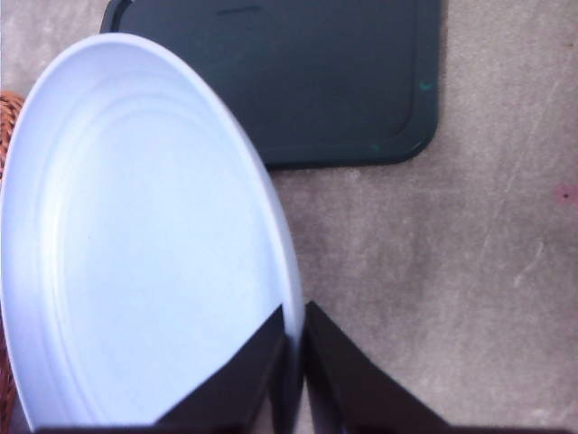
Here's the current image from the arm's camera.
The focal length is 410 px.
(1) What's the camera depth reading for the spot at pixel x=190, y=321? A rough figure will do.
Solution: 16 cm
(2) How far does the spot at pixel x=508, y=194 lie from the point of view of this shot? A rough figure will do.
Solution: 20 cm
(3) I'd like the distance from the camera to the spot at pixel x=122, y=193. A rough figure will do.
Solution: 18 cm
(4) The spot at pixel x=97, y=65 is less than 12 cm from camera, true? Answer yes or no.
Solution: no
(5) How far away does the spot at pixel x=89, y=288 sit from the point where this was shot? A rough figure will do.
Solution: 20 cm
